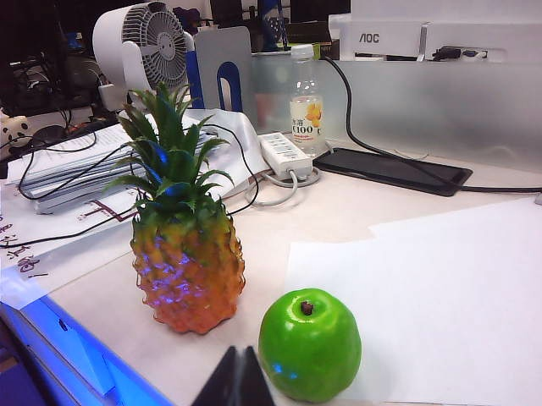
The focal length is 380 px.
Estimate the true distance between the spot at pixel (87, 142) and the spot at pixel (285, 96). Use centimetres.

roughly 41.7 cm

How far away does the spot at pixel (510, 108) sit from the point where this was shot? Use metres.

roughly 0.605 m

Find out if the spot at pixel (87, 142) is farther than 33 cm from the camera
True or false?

true

